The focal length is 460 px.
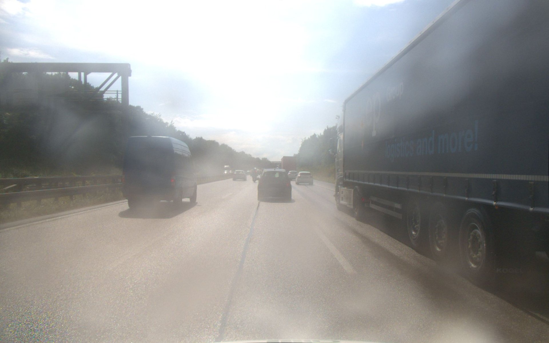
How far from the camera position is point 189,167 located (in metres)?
19.8

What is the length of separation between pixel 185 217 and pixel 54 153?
232ft

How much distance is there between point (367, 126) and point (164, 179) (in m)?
7.20

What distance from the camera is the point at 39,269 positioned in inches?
283

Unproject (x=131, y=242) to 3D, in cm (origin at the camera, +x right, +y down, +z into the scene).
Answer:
(-312, 149, 976)

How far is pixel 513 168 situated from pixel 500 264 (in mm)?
1283

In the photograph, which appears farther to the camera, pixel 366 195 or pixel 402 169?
pixel 366 195

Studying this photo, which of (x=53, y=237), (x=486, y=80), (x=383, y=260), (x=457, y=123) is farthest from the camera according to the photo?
(x=53, y=237)

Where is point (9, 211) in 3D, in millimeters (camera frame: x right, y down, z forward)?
(-8298, 1244, 14239)

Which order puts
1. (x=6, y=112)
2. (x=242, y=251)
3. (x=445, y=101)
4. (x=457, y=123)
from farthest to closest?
(x=6, y=112) → (x=242, y=251) → (x=445, y=101) → (x=457, y=123)

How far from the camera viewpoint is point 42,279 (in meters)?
6.49

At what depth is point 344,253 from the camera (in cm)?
884

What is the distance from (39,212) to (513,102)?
14.2 metres

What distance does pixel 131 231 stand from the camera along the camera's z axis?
37.3ft

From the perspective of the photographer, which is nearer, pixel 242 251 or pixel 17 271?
pixel 17 271

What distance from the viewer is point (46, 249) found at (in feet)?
28.8

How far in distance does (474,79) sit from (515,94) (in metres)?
1.02

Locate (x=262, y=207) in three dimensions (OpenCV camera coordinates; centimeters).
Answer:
(-68, 154, 1920)

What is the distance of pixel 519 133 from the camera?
5.23 meters

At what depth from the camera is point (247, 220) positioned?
14.3m

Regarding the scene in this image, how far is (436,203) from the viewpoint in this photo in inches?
318

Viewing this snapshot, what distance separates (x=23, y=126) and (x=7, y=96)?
37.4 metres

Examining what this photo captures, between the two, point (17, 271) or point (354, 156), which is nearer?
point (17, 271)
